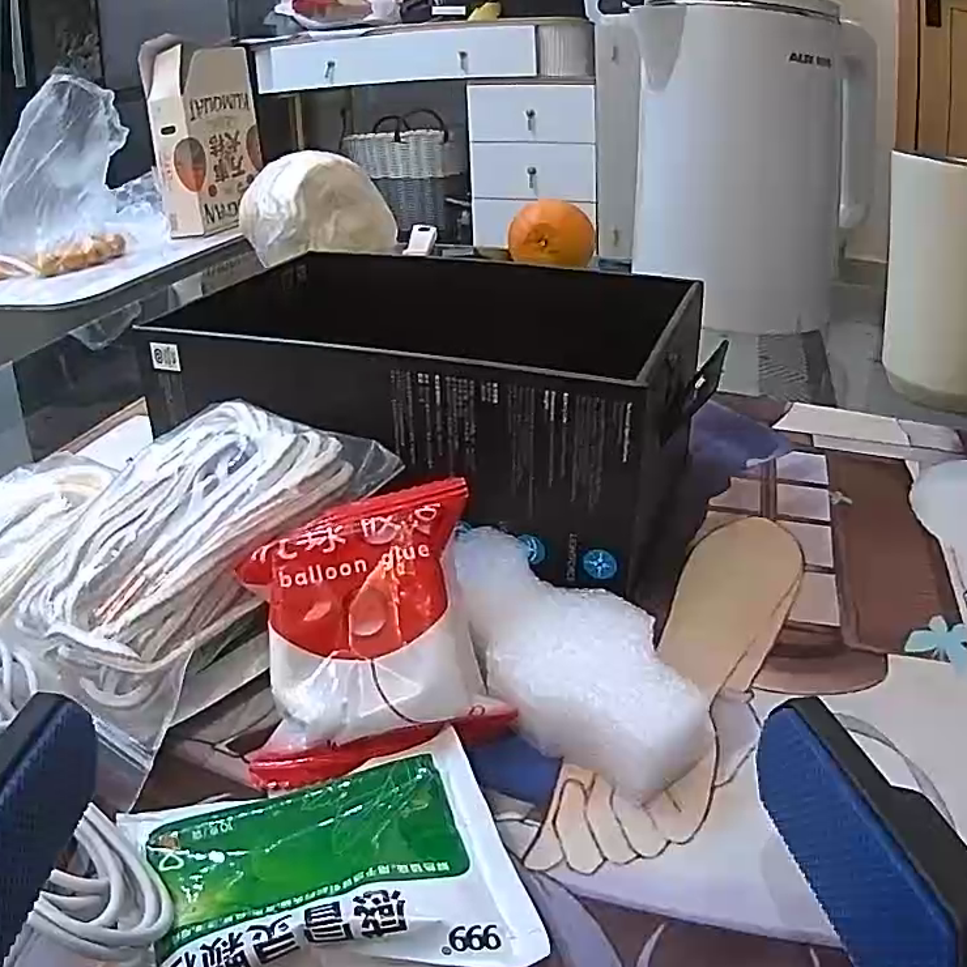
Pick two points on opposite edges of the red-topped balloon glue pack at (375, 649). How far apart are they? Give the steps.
Physical size ≈ 5.6 cm
Edge pixels: (348, 504), (390, 729)
Size in the image = √((390 - 348)² + (729 - 504)²) = 229 px
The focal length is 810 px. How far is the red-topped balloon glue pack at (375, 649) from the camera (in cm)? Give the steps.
Distance = focal length × physical size / size in the image = 810 × 5.6 / 229 = 19.8 cm
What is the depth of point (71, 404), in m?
0.425
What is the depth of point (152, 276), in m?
1.095
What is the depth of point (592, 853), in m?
0.159
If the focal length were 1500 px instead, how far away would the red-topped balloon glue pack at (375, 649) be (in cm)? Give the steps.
Distance = focal length × physical size / size in the image = 1500 × 5.6 / 229 = 36.7 cm
